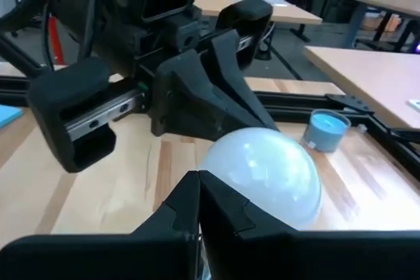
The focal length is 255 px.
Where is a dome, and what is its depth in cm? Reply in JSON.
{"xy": [268, 175], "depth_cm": 11.6}
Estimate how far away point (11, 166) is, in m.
0.296
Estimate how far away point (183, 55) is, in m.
0.141
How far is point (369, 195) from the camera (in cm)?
29.4
